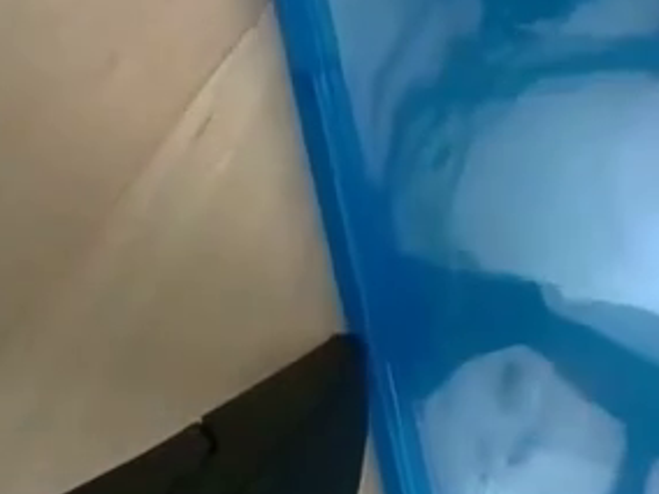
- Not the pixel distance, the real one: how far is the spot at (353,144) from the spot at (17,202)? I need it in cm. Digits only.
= 4.5
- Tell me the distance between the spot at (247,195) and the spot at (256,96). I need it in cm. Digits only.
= 1.4
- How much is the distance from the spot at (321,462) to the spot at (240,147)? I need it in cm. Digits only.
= 4.6
